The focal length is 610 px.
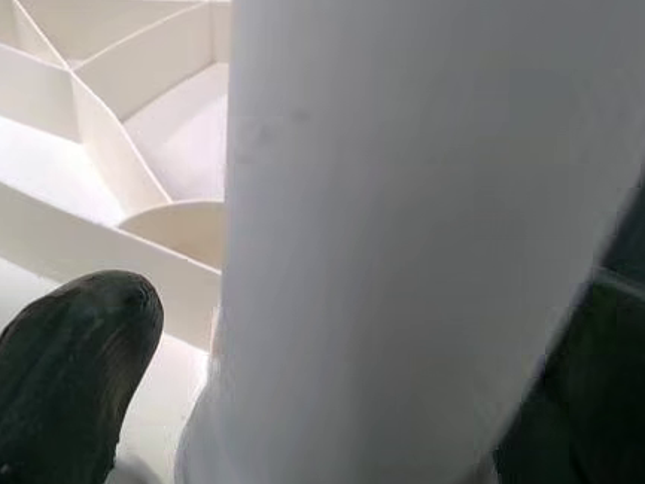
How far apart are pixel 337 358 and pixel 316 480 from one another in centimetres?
1.9

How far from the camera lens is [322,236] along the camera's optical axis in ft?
0.181

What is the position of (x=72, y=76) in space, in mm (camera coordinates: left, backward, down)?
(103, -239, -68)

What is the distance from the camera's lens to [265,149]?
5.7 centimetres

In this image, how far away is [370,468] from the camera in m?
0.068

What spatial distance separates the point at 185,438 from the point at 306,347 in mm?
42

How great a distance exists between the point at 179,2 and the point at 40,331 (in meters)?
0.270

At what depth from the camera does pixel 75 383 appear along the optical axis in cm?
6.5

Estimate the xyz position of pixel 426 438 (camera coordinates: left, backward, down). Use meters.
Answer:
(-0.011, -0.068, 0.022)

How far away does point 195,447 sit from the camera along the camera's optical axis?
0.088 m

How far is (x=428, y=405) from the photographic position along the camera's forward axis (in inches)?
2.53

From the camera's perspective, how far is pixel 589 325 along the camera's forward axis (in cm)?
7.7

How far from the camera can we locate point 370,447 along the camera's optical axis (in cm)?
6.6

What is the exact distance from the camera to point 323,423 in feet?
0.213

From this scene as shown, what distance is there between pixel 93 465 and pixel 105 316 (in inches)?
0.70

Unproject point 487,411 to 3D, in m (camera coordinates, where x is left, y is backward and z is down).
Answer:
(-0.019, -0.070, 0.019)

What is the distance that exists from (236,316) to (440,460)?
0.029 m
